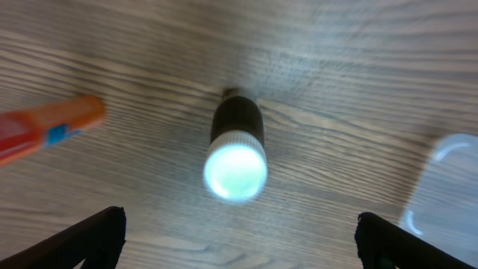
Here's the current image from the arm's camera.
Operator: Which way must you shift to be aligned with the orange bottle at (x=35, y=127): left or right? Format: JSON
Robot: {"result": "left"}
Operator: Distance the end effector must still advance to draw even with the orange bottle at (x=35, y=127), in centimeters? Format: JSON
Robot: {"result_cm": 6.2}
